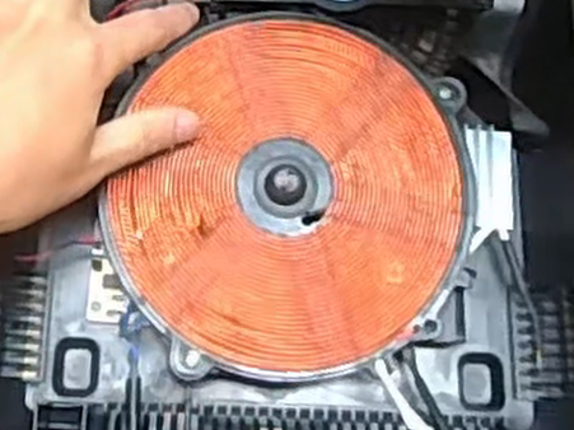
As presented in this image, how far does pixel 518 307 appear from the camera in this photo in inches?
18.44

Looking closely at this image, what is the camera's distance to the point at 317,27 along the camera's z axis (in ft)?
1.49

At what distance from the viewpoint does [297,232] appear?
1.427ft

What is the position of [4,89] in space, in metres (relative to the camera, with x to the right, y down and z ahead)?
(-0.101, -0.045, 0.350)

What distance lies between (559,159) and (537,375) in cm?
9.7

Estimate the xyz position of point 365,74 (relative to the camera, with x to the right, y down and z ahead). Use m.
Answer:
(0.035, -0.064, 0.452)

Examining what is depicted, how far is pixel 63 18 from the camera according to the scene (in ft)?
1.25

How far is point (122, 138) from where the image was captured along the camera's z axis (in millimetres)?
399

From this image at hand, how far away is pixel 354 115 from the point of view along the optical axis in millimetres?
447

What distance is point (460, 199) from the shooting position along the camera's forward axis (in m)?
0.44

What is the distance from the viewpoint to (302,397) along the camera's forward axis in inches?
18.01

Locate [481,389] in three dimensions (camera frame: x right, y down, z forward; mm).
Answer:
(85, 76, 473)

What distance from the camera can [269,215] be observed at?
1.428 ft
